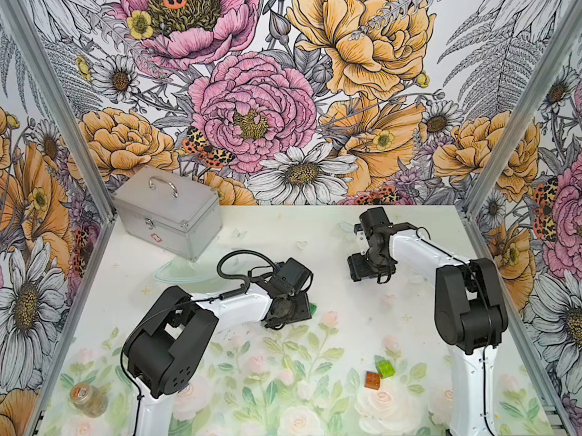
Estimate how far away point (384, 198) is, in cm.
126.3
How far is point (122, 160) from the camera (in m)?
1.128
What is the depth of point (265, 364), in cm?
91.1
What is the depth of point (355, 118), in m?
1.028
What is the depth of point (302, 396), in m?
0.864
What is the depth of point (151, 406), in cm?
55.8
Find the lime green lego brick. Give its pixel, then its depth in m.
(386, 368), 0.889 m
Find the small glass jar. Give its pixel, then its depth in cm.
(92, 401), 80.7 cm
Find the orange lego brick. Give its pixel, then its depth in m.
(372, 381), 0.867 m
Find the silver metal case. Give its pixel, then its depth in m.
(177, 211), 1.032 m
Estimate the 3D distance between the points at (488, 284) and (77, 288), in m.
1.036
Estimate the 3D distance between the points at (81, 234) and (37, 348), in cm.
34.8
